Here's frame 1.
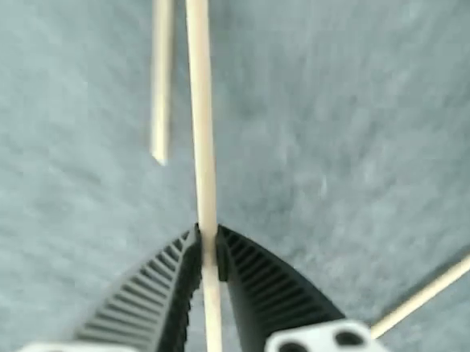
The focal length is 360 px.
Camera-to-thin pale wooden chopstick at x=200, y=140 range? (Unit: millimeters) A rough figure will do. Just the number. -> 116
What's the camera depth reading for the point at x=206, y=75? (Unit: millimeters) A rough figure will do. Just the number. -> 110
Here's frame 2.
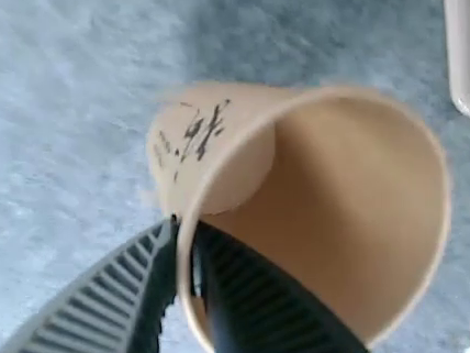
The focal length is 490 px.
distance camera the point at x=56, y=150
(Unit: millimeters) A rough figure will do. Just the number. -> 263
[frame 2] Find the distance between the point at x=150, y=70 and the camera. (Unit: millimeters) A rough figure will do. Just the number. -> 239
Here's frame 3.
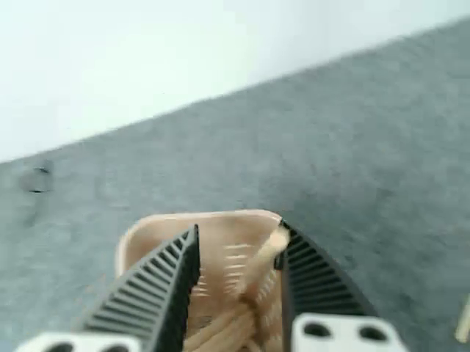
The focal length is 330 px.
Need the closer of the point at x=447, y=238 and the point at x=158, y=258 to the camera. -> point at x=158, y=258
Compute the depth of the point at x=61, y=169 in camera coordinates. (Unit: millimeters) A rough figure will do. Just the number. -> 386
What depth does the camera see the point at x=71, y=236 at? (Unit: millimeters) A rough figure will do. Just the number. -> 339
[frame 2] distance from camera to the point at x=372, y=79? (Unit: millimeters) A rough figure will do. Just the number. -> 225
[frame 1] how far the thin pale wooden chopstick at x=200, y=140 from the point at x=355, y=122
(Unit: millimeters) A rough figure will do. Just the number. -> 110
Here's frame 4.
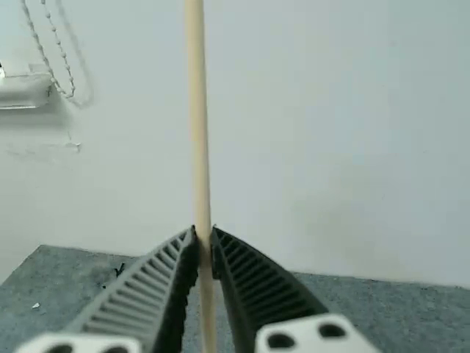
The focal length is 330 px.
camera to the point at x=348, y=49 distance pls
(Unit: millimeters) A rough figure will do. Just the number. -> 307
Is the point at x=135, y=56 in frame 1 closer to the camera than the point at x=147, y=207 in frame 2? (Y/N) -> Y.
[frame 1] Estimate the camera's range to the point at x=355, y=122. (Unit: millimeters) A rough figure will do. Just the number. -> 194
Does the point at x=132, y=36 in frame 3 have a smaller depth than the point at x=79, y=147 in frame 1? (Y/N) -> N.
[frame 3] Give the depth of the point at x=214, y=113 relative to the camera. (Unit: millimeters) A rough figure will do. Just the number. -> 368
